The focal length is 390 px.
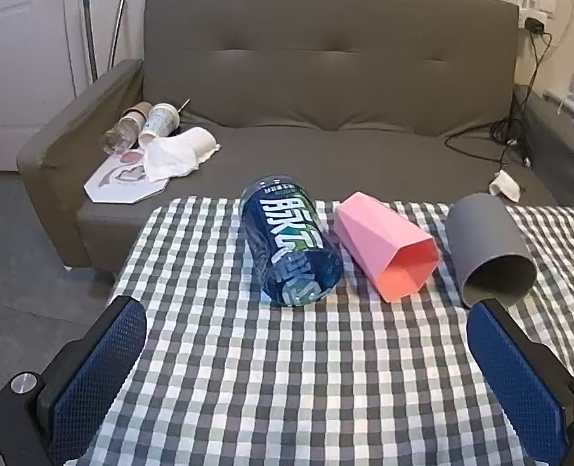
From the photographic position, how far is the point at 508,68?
39.14 inches

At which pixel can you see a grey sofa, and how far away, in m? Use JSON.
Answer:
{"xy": [321, 111], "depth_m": 1.098}

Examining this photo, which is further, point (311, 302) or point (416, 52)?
point (416, 52)

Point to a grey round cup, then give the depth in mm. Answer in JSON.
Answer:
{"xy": [489, 248], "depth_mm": 287}

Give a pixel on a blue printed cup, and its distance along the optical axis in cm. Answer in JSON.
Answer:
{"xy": [290, 245], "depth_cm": 29.3}

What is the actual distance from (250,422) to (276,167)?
74.5 centimetres

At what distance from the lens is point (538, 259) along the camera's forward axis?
14.29 inches

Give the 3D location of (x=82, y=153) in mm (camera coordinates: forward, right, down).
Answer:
(840, -497, -181)

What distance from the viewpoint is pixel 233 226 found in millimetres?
415

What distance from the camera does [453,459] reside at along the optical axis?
213 mm

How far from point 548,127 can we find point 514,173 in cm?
17.2

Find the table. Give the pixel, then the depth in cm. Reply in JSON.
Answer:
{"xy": [321, 421], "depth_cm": 24.5}

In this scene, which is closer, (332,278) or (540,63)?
(332,278)

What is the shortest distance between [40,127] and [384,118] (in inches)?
52.61

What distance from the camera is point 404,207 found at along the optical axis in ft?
1.46

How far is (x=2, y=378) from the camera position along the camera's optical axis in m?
0.73

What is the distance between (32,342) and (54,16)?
1091 millimetres

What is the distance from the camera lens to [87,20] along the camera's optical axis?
941 mm

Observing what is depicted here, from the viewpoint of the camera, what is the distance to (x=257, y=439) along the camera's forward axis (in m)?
0.23

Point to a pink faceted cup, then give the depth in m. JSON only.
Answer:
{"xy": [385, 252], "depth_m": 0.308}

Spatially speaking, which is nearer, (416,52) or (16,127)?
(416,52)

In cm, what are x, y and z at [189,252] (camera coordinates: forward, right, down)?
(38.2, -9.7, 2.0)
